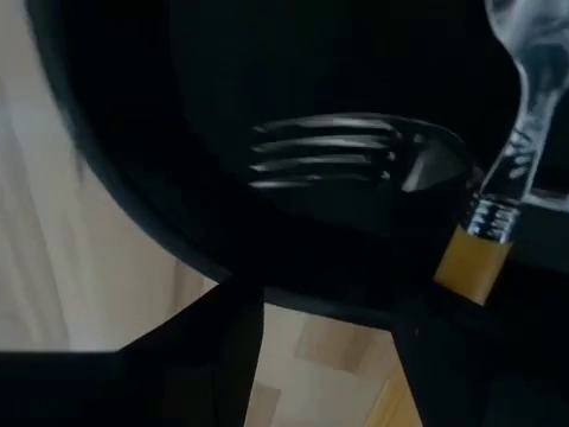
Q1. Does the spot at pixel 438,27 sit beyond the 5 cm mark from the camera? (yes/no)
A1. Yes

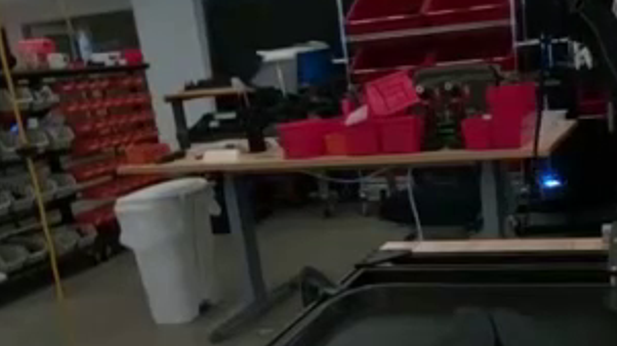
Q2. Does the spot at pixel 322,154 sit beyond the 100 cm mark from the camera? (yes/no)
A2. Yes

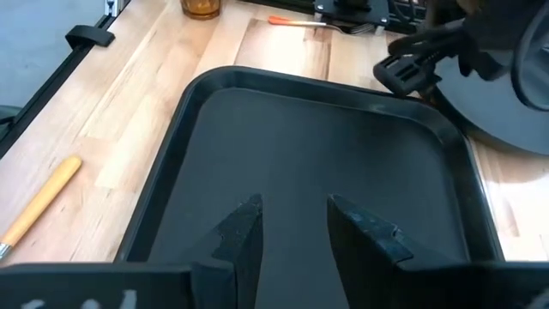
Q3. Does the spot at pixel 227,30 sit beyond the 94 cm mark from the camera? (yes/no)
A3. No

